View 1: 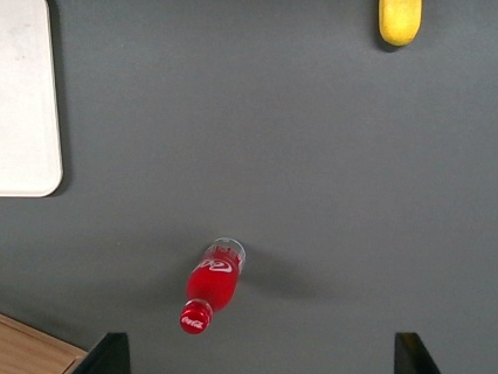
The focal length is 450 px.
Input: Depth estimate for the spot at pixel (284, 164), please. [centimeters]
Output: 58.0 cm
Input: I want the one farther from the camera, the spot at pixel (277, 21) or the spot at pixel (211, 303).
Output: the spot at pixel (277, 21)
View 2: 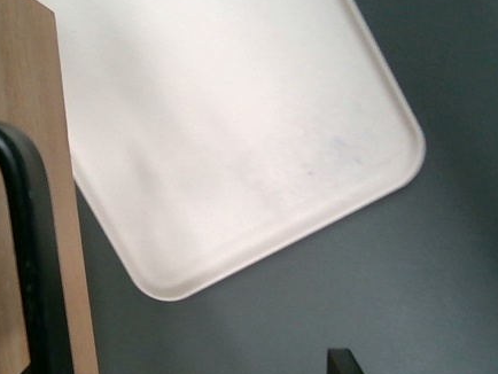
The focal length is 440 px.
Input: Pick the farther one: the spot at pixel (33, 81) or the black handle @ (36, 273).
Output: the spot at pixel (33, 81)
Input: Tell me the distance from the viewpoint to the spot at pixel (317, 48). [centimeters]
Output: 37.0 cm
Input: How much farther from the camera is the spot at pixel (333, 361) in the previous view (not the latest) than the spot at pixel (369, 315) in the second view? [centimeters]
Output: 23.8 cm
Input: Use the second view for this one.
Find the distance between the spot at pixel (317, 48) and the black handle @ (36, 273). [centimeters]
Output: 31.4 cm
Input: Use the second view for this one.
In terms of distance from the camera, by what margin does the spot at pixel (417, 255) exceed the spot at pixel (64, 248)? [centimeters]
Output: 17.5 cm
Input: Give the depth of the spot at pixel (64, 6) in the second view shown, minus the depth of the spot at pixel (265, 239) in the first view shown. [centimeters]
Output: -23.0 cm
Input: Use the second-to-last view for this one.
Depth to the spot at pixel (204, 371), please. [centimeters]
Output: 64.3 cm
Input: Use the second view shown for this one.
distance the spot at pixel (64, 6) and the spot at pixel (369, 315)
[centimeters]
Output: 37.2 cm
